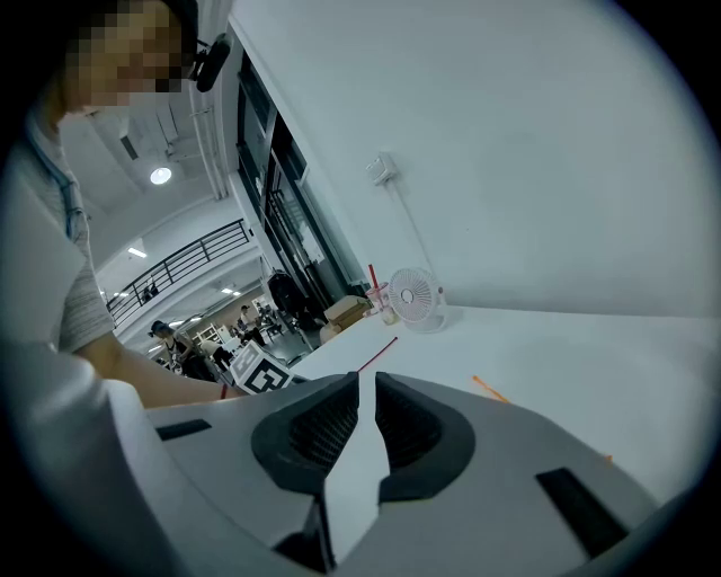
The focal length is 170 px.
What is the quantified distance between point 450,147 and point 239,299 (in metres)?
5.719

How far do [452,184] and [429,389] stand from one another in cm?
48.4

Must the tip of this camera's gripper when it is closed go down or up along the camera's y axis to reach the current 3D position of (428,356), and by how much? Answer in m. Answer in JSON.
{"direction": "down", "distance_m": 0.103}

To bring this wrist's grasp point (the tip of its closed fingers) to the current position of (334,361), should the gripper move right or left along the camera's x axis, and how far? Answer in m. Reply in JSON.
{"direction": "left", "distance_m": 0.090}

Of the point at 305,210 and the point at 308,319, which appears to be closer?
the point at 305,210

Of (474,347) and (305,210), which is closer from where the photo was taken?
(474,347)

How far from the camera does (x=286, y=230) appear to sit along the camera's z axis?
233.8 cm

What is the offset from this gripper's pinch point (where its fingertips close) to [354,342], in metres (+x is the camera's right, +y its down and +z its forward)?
(-0.024, 0.148, 0.508)

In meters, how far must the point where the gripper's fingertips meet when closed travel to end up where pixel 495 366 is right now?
0.283

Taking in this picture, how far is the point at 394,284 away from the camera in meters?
0.480

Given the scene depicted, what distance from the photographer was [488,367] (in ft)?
0.802

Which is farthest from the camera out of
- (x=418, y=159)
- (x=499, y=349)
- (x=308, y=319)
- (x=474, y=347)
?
(x=308, y=319)

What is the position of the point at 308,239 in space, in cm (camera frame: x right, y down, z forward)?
(-70.4, -62.5, 210.5)

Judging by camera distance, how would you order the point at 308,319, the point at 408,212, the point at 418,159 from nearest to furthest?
1. the point at 418,159
2. the point at 408,212
3. the point at 308,319

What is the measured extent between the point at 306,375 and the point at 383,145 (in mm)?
807

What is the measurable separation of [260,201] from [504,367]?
3617 millimetres

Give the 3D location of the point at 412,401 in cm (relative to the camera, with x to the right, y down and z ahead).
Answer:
(2.5, 5.6, 7.3)

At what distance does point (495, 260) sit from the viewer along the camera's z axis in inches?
15.31

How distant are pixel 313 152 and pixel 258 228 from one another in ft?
12.398

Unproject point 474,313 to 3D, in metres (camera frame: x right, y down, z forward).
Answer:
(0.298, 0.069, 0.404)

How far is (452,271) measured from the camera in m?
0.514

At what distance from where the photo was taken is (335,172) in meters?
0.684

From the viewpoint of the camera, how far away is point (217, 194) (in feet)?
12.560

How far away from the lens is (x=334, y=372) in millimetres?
485

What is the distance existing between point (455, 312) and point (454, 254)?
177 millimetres

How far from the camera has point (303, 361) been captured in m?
0.663

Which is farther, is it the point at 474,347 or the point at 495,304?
the point at 495,304
